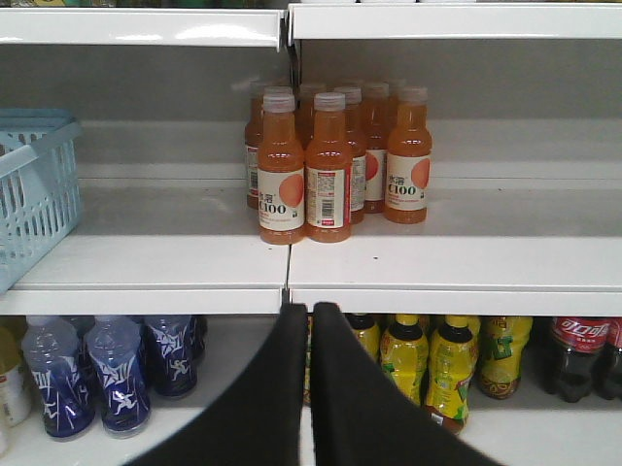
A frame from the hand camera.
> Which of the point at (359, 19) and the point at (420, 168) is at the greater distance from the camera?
the point at (420, 168)
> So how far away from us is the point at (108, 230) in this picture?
about 27.6 inches
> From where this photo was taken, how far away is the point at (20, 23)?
about 17.3 inches
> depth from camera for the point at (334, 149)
about 24.4 inches
